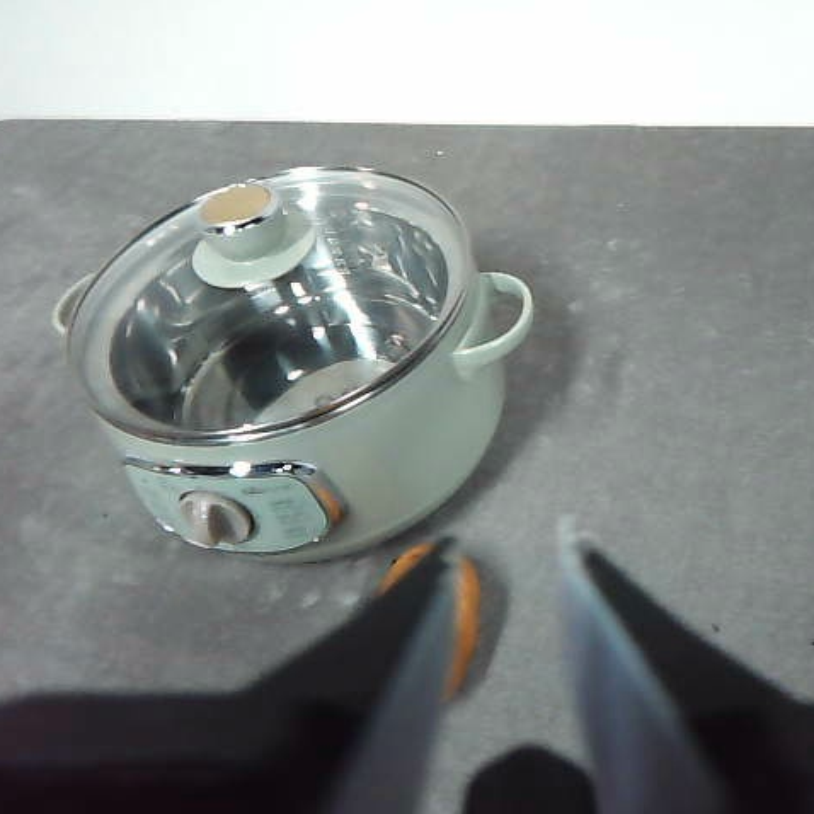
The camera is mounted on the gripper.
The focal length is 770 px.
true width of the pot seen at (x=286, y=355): 21.7 cm
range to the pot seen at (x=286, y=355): 55.0 cm
